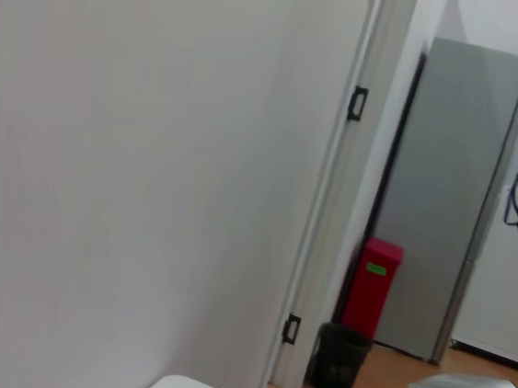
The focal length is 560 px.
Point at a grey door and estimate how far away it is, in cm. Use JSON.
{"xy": [460, 184], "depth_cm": 293.5}
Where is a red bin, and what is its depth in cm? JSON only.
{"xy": [372, 286], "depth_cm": 283.7}
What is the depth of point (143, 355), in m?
0.650
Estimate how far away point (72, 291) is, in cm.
46.2
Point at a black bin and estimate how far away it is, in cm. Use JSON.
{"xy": [338, 357], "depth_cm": 248.8}
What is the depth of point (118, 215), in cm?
49.5
